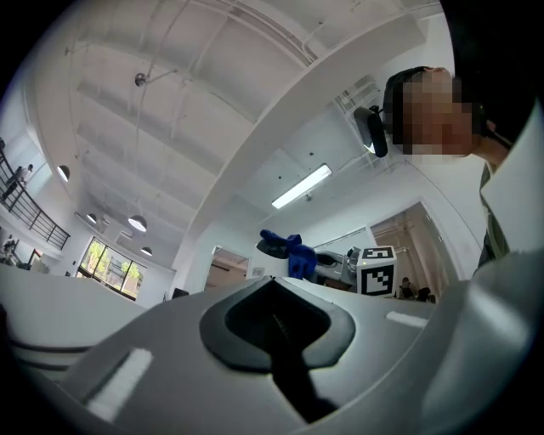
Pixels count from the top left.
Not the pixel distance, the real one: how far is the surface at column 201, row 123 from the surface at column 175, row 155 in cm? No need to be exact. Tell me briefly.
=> They're about 106 cm apart.
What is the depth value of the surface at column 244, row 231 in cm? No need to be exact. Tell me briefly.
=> 337 cm.
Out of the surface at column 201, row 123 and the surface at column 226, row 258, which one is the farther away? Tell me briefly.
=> the surface at column 226, row 258
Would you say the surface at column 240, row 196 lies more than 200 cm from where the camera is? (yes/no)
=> yes
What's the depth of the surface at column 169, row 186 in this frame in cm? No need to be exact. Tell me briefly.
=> Looks like 302 cm.
